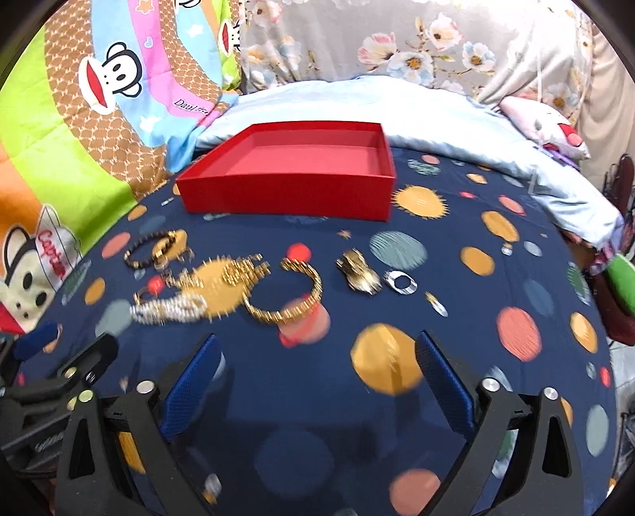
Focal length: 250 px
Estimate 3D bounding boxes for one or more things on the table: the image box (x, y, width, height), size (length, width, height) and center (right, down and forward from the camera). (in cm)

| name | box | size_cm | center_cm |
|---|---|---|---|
| gold hair claw clip | [335, 248, 47, 47] | [4.0, 2.1, 1.9] | [2.9, 1.1, 18.3] |

